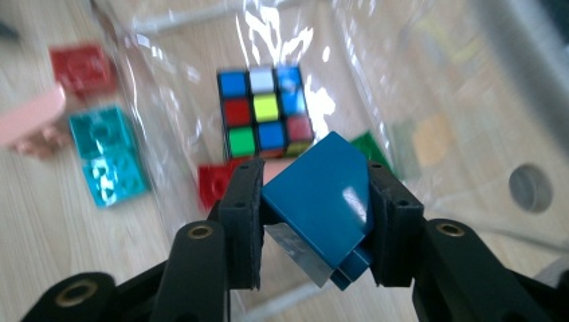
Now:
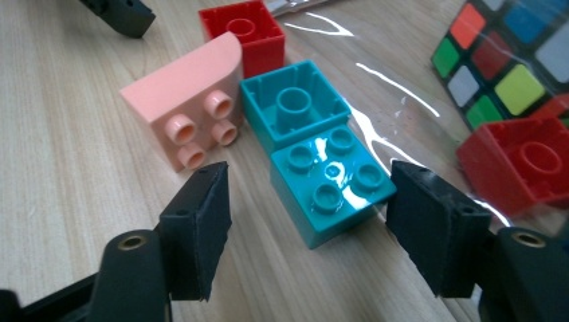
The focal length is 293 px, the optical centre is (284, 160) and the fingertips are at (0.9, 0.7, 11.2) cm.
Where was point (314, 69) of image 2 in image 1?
[117, 115]
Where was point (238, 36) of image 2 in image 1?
[72, 80]
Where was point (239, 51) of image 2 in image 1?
[61, 102]
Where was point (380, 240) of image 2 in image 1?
[143, 208]
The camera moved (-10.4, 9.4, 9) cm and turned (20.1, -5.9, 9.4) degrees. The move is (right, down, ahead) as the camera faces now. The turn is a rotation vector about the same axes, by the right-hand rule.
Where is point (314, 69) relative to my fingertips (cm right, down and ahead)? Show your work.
Match in image 1: (117, 115)
Lens distortion: small
With the camera's turn undone = (117, 115) rotated by (-20.1, 5.9, -9.4) degrees = (155, 243)
Parallax in y = 243 − 69 = 174 px
Pixels from centre = 243 − 160 = 83 px
Depth = (focal length × move down − pixels from centre × move ahead) ÷ parallax = (293 × 9.4 − 83 × 9) ÷ 174 = (2754.2 − 747) ÷ 174 = 2007.2 ÷ 174 = 11.5 cm
Right of the camera = (x − centre x) × depth ÷ focal length = (314 − 284) × 11.5 ÷ 293 = 1.2 cm
Down from the camera = (y − centre y) × depth ÷ focal length = (69 − 160) × 11.5 ÷ 293 = -3.6 cm
Offset = (right, down, depth) − fingertips = (1.2, -3.6, 11.5) − (0.9, 0.7, 11.2) = (0.3, -4.3, 0.3) cm
Would closing now pinch that exact spot? no
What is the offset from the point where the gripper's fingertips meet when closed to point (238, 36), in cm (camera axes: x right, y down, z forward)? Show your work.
Match in image 1: (72, 80)
Lens distortion: small
With the camera's turn undone = (72, 80) rotated by (-20.1, 5.9, -9.4) degrees = (116, 217)
Parallax in y = 217 − 36 = 181 px
Pixels from centre = 217 − 160 = 57 px
Depth = (focal length × move down − pixels from centre × move ahead) ÷ parallax = (293 × 9.4 − 57 × 9) ÷ 181 = (2754.2 − 513) ÷ 181 = 2241.2 ÷ 181 = 12.4 cm
Right of the camera = (x − centre x) × depth ÷ focal length = (238 − 284) × 12.4 ÷ 293 = -1.9 cm
Down from the camera = (y − centre y) × depth ÷ focal length = (36 − 160) × 12.4 ÷ 293 = -5.2 cm
Offset = (right, down, depth) − fingertips = (-1.9, -5.2, 12.4) − (0.9, 0.7, 11.2) = (-2.8, -5.9, 1.2) cm
Would closing now pinch that exact spot? no
